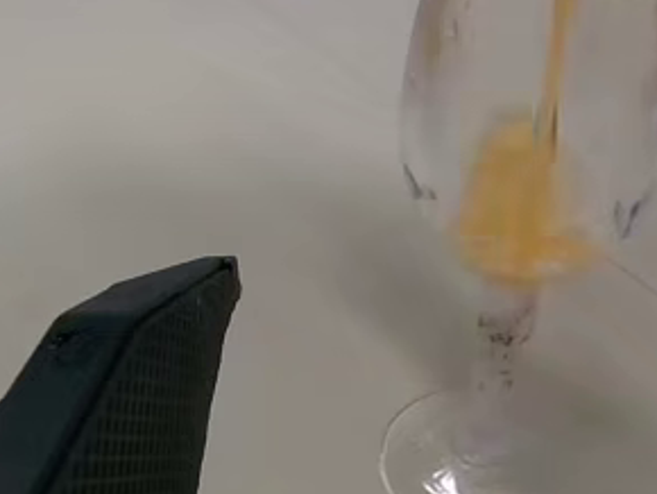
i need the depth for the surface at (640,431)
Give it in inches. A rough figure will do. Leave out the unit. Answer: 12
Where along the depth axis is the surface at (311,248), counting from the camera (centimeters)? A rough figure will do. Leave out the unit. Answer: 38
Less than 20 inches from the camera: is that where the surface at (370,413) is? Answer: Yes
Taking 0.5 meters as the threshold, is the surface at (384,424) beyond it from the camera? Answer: No
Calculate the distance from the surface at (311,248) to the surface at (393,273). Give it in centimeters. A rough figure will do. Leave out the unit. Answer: 4
